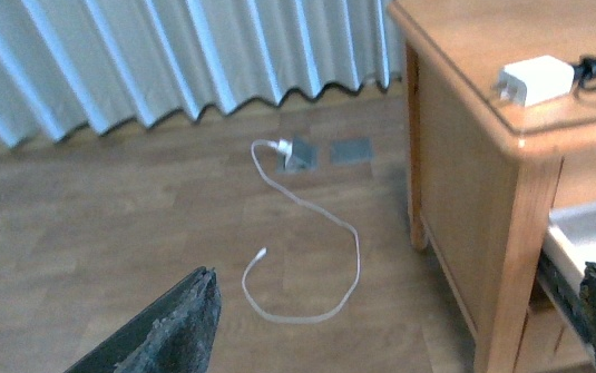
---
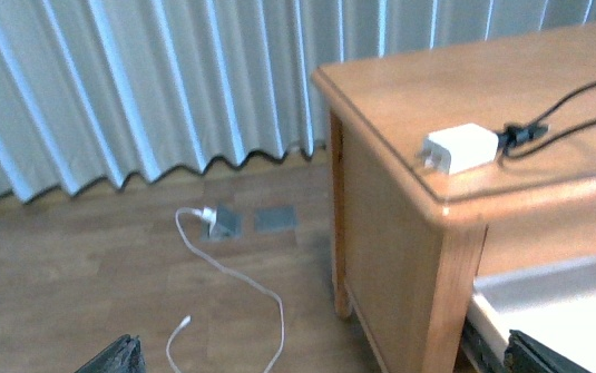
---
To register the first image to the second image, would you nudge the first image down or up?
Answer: down
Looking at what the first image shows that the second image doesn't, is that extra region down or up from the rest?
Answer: down
